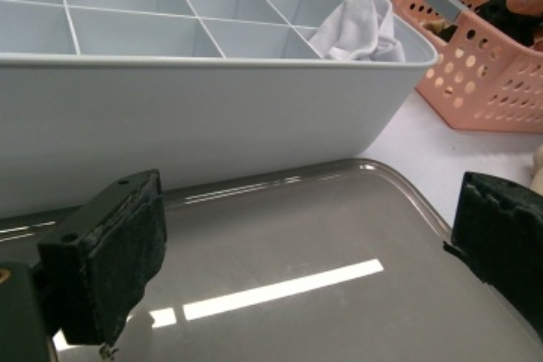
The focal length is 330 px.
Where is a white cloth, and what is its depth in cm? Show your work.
Pixel: (352, 36)
Edge pixels: (317, 30), (392, 30)
Size in the image = 392 - 317 = 75 px
Physical size ≈ 4.7 cm
Distance from the camera = focal length * physical size / size in the image = 330 * 4.7 / 75 = 20.7 cm
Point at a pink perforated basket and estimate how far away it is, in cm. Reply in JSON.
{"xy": [501, 86], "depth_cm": 26.8}
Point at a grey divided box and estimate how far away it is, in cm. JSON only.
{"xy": [112, 88], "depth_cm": 10.2}
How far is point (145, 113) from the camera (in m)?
0.116
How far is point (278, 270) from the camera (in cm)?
15.3
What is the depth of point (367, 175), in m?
0.217
